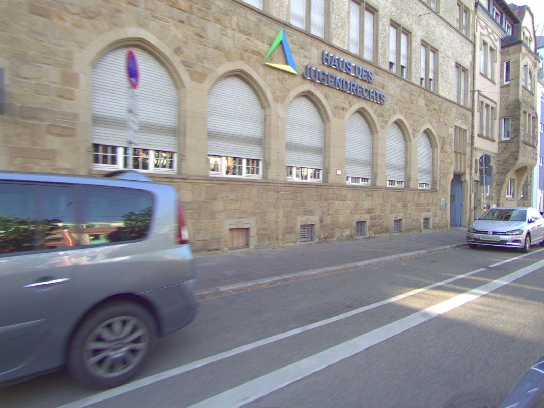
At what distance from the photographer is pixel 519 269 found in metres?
7.69

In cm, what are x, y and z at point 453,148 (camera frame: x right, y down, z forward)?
(951, -283, 1770)

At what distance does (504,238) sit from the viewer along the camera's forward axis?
10.8m

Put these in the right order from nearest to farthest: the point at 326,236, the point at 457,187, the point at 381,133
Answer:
the point at 326,236, the point at 381,133, the point at 457,187

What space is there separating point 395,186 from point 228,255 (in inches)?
332

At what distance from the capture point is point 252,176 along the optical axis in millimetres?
9751

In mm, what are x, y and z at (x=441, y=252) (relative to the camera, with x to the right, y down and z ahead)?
(5154, 1418, 10325)

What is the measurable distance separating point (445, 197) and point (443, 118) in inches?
152

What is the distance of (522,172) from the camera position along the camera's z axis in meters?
24.4

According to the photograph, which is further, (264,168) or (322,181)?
(322,181)

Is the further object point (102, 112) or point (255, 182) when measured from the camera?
point (255, 182)

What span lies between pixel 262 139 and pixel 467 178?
14.8 metres

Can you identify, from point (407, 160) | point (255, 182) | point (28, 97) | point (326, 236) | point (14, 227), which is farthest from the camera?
point (407, 160)

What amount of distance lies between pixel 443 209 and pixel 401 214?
415 centimetres

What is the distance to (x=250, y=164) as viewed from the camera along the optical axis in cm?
966

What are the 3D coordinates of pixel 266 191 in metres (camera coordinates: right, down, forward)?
(-0.16, -0.33, 9.66)

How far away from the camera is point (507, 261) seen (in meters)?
8.65

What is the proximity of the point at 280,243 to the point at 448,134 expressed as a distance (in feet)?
40.2

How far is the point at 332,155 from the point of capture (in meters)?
11.5

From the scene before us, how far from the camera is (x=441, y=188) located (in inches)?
668

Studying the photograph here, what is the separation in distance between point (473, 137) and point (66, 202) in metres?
21.7

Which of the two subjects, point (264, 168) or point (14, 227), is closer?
point (14, 227)

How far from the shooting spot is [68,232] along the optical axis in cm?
254
